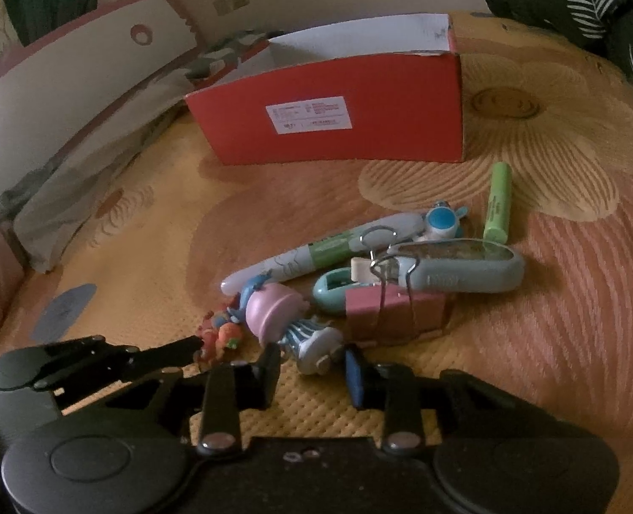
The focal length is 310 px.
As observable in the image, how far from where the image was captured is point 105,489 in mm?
33

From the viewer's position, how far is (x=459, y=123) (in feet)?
0.732

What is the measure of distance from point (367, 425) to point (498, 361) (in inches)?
2.86

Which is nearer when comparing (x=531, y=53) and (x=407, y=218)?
(x=407, y=218)

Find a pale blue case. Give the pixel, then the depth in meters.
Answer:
(458, 267), 0.139 meters

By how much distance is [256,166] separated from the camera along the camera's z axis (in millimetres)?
341

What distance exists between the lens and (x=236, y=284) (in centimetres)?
19.8

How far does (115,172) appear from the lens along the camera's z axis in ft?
1.823

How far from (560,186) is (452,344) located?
0.170 meters

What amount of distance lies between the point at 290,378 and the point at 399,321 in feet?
0.218

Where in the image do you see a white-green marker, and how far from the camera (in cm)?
[319, 255], 19.7 cm

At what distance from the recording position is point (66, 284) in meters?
0.331

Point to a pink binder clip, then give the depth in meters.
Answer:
(395,313), 0.150 meters

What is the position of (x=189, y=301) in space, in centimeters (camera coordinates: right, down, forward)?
(-9.7, 3.3, 22.7)

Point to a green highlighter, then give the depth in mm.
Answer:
(498, 204), 184 mm

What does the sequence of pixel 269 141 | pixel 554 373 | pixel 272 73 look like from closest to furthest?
pixel 554 373 → pixel 272 73 → pixel 269 141

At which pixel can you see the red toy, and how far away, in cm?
[219,332], 18.2 cm

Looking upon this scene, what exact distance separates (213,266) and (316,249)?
9.5cm

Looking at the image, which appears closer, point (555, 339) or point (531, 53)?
point (555, 339)

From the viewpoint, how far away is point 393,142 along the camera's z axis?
0.265 meters

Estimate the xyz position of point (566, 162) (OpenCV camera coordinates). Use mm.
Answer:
(223, -88, 205)

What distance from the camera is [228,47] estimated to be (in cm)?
87.9
